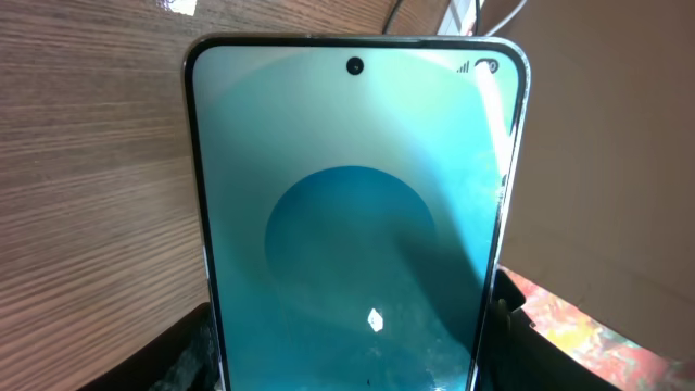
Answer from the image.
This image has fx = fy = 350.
Please report the distance between the lens and pixel x=677, y=142.
A. 637mm B. 1391mm C. 3037mm
Answer: A
Say which is more distant from the camera: pixel x=276, y=243 or pixel x=607, y=349.
A. pixel x=276, y=243 B. pixel x=607, y=349
Answer: B
Next: depth of pixel x=516, y=275 minus depth of pixel x=250, y=47.
A. 259mm B. 452mm C. 788mm D. 149mm
Answer: C
